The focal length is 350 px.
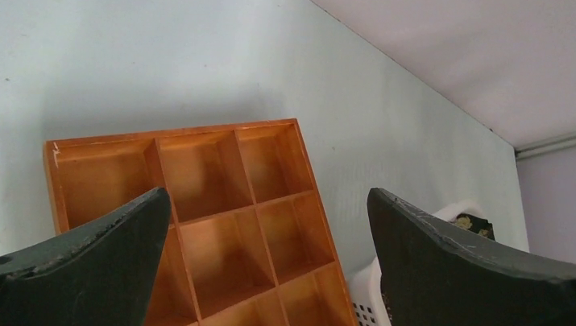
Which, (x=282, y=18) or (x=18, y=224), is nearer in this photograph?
(x=18, y=224)

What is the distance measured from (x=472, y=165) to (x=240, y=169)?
583mm

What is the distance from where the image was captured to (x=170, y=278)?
1.049 feet

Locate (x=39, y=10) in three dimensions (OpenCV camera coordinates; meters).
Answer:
(-0.247, -0.151, 0.323)

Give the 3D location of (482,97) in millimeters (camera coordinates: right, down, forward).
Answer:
(425, -143, 769)

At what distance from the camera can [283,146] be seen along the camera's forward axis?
0.438 m

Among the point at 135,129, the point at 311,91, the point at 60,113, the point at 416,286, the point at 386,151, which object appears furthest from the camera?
the point at 386,151

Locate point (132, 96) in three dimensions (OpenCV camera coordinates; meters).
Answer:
(-0.166, -0.071, 0.358)

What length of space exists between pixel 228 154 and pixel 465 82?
0.579 meters

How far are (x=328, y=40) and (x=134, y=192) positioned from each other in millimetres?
405

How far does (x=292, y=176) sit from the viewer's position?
43.1cm

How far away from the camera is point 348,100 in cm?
56.7

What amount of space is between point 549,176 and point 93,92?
1.002m

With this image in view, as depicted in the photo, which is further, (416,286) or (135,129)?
(135,129)

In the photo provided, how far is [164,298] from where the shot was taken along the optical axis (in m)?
0.321

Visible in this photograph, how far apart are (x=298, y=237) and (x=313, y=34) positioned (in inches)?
13.00

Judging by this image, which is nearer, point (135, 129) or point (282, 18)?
point (135, 129)

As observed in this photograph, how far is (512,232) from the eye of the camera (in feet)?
2.524

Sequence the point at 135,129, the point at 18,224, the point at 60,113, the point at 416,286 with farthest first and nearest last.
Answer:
1. the point at 135,129
2. the point at 60,113
3. the point at 18,224
4. the point at 416,286

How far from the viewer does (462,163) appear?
729mm

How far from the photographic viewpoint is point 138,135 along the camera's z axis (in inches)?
12.08

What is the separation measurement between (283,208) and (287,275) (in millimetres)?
83

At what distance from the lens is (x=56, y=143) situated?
0.266 metres
